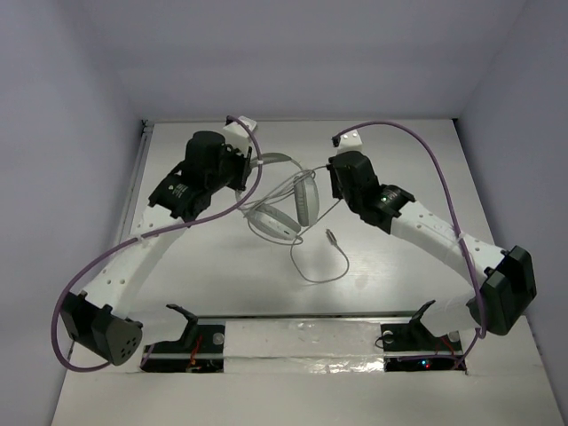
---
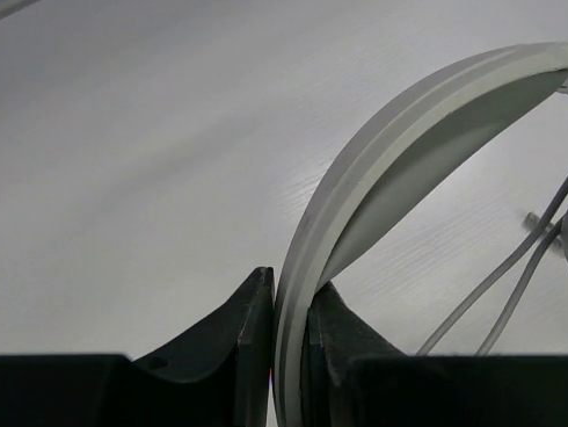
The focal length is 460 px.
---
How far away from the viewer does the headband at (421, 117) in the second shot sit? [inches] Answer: I'd say 4.3 in.
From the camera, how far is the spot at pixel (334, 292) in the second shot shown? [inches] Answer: About 4.6 in from the camera.
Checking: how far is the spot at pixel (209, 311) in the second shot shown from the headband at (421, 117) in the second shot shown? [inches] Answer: Roughly 13.5 in.
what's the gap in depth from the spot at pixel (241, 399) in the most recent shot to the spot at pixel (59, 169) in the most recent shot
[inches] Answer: Close to 14.9 in.
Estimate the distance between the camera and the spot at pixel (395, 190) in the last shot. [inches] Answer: Around 4.7 in.
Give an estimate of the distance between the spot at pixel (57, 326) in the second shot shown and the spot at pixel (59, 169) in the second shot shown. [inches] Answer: My estimate is 6.0 in.
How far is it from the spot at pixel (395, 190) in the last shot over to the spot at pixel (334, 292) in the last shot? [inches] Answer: roughly 1.2 in
